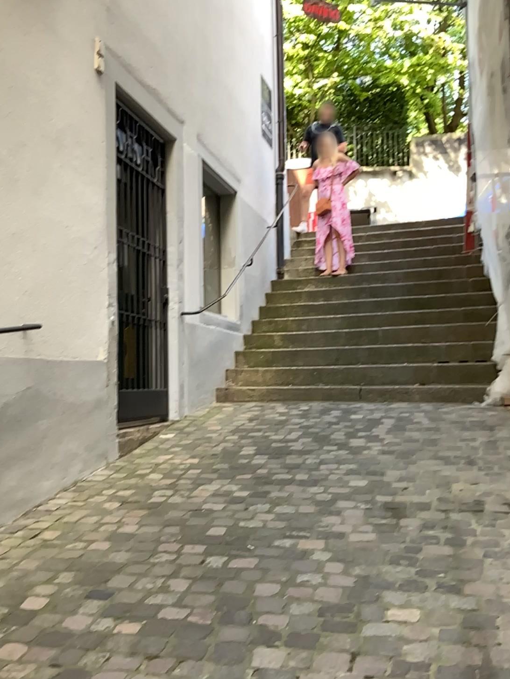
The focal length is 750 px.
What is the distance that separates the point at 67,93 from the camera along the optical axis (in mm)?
3968

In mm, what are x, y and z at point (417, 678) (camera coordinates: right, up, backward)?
(395, -827, -1851)

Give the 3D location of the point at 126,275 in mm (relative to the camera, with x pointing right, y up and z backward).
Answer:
(-853, 424, -4950)

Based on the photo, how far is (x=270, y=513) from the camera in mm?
3183

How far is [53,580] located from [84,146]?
8.16 feet

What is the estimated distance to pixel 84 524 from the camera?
10.5 ft

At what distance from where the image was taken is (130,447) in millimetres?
4794

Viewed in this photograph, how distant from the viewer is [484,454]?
157 inches

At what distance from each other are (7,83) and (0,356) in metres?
1.26

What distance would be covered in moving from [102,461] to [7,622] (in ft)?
6.27

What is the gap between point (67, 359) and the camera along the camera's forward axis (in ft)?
12.8

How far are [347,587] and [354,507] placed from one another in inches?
32.5

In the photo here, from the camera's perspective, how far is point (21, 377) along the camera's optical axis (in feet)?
11.4

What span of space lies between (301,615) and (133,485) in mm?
1697

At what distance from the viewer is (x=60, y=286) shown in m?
3.84

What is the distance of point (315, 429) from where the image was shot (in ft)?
16.0

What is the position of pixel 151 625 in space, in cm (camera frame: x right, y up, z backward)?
(-31, -84, -220)
